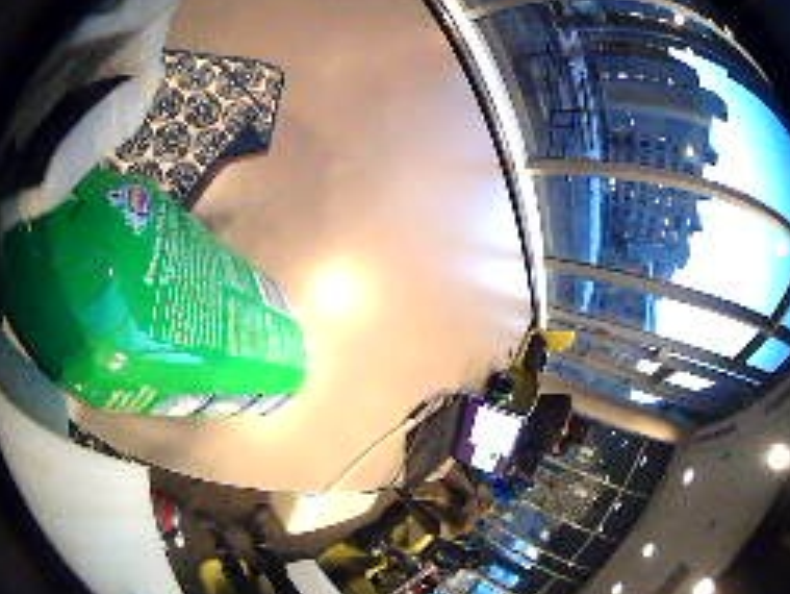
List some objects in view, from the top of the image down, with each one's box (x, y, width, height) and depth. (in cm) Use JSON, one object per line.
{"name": "yellow chair", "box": [543, 328, 35, 25], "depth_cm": 207.0}
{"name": "computer monitor", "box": [453, 397, 72, 78], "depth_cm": 68.1}

